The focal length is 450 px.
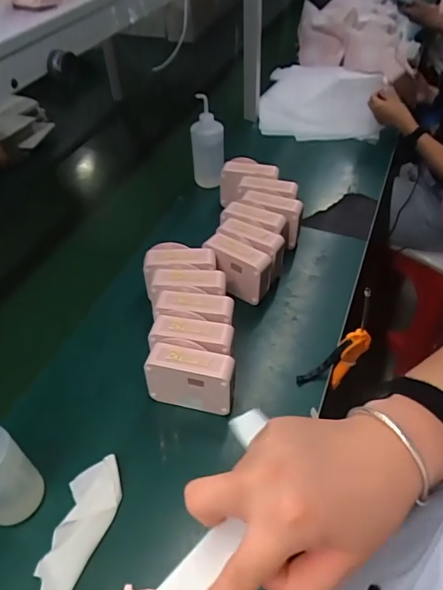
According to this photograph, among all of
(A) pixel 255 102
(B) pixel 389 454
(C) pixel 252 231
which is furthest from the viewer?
(A) pixel 255 102

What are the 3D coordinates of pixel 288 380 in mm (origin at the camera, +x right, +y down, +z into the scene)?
(107, 137, 725)

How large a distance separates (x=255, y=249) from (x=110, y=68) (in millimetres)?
892

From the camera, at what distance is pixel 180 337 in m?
0.668

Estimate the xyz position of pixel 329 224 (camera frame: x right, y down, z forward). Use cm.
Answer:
(24.1, -15.6, 101.2)

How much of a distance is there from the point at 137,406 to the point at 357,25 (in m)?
1.387

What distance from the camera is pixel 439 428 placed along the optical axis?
0.919ft

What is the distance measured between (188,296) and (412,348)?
104.7 centimetres

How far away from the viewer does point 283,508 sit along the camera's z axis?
0.779ft

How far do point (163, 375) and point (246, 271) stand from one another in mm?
249

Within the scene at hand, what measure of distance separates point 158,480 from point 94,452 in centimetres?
10.2

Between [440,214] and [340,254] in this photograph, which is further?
[440,214]

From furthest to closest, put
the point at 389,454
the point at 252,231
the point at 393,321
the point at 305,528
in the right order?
the point at 393,321 → the point at 252,231 → the point at 389,454 → the point at 305,528

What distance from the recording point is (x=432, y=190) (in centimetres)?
118.4

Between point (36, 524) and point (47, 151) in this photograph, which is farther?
point (47, 151)

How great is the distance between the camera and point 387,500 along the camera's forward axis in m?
0.249

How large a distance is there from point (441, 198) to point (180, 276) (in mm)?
806

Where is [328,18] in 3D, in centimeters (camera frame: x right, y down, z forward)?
(34.5, -88.9, 146.0)

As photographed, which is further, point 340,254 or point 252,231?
point 340,254

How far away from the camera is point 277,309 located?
83.2cm

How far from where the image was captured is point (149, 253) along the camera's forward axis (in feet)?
2.637

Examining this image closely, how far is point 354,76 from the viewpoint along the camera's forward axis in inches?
51.86

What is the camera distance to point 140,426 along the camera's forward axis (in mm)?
664
